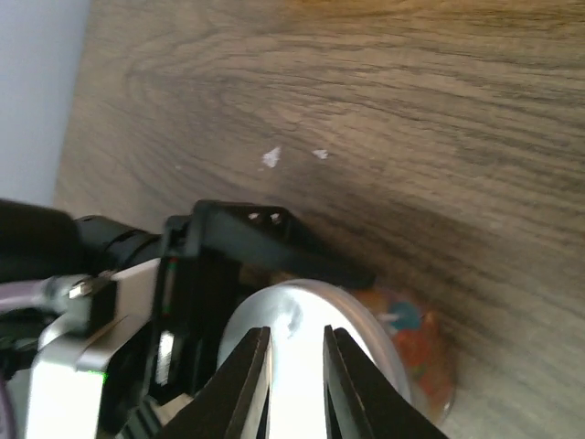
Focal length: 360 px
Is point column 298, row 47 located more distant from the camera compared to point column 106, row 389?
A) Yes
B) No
A) Yes

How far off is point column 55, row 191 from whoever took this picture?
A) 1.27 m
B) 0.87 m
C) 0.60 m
C) 0.60 m

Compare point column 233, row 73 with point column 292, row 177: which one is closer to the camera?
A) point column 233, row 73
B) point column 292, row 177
B) point column 292, row 177

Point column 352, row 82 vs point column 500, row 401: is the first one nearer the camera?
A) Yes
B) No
B) No

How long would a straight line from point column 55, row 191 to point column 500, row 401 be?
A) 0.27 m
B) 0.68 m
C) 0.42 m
B) 0.68 m

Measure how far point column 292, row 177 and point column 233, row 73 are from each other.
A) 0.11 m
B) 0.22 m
A) 0.11 m

